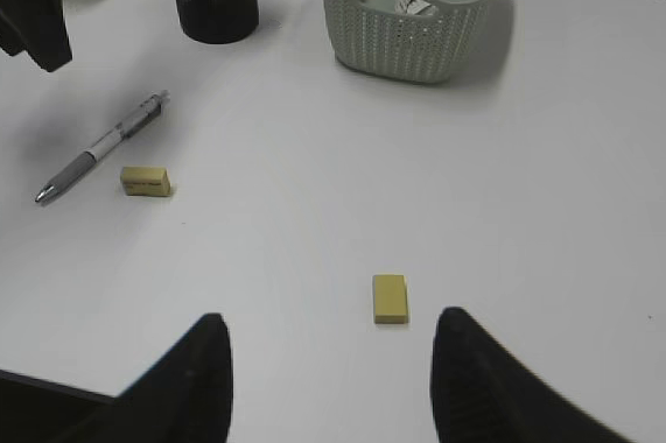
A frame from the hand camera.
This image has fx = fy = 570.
<question>After going 400 millimetres forward, am I still short of the eraser at x=391, y=301? (Y/N)</question>
<answer>N.</answer>
<question>After going 700 millimetres forward, am I still short of the basket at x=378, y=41? (Y/N)</question>
<answer>N.</answer>
<question>After going 200 millimetres forward, am I still short of the grey pen? (Y/N)</question>
<answer>Y.</answer>
<question>What's the sideways correction so the jaws line up with the eraser at x=391, y=301? Reply in plain English.</question>
<answer>Lining my fingers up with the eraser at x=391, y=301 takes a sideways move of 41 millimetres to the right.</answer>
